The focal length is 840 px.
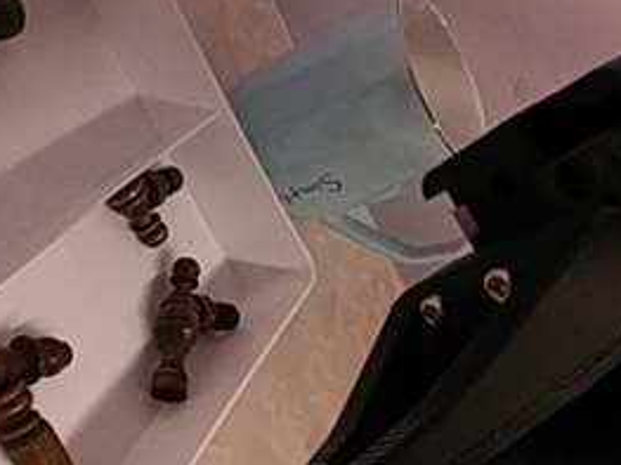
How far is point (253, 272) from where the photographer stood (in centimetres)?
36.7

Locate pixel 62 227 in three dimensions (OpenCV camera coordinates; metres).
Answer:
(-0.081, -0.001, 0.266)

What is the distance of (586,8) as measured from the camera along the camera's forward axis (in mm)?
502

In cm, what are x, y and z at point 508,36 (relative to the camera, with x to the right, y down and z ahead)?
(12.9, -13.0, 52.8)

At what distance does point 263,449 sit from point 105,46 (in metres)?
0.180

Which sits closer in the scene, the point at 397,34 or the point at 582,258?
the point at 582,258

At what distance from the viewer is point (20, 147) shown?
0.279 meters

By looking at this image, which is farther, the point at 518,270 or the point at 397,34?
the point at 397,34

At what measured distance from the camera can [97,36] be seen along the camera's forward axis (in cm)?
33.6

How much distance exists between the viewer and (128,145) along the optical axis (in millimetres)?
330

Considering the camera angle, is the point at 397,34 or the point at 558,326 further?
the point at 397,34

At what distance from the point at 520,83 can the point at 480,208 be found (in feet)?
1.340

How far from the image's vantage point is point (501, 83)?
1.775ft

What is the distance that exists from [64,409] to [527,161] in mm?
181

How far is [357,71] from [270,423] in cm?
15.3

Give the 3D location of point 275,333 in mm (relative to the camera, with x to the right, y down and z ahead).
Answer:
(-14, 39, 319)

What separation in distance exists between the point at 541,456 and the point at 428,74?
25.6cm

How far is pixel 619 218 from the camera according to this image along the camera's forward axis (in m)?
0.122

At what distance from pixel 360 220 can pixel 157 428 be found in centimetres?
15.8

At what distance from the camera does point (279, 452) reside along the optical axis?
35.3 cm

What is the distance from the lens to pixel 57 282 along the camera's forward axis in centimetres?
27.7
